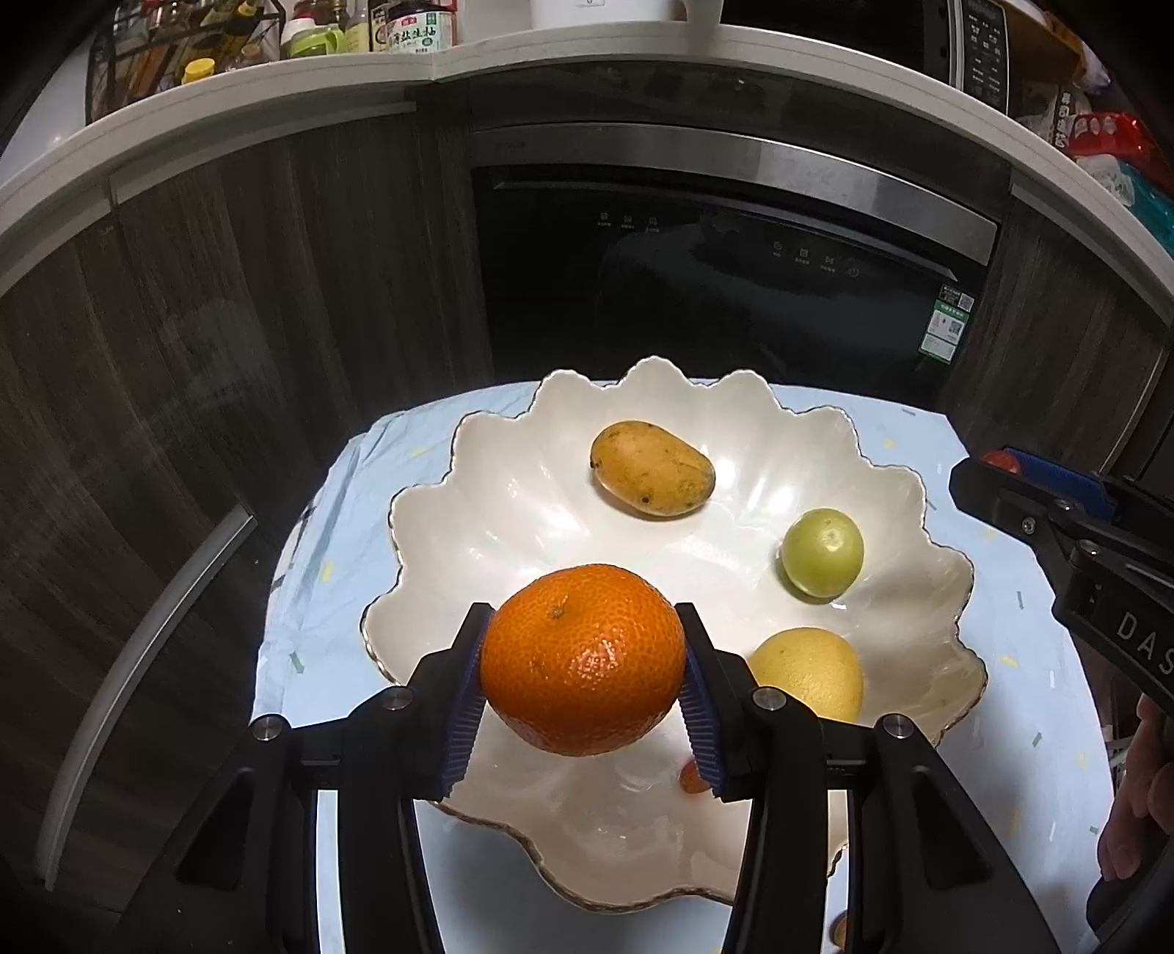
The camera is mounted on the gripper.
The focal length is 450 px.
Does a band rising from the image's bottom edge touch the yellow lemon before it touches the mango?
yes
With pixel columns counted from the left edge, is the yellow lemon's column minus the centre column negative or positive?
positive
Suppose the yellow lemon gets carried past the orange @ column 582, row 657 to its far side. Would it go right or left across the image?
left
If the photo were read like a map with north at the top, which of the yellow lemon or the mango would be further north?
the mango
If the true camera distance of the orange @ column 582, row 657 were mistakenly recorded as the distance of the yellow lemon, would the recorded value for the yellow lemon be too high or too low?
too low
